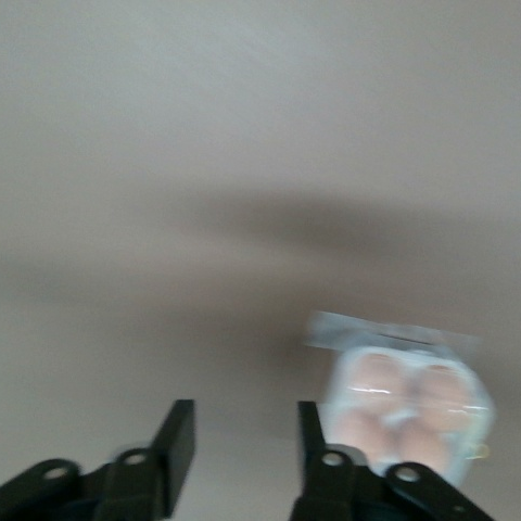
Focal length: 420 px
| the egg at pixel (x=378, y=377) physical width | 4 cm |
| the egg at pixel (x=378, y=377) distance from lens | 30 cm |
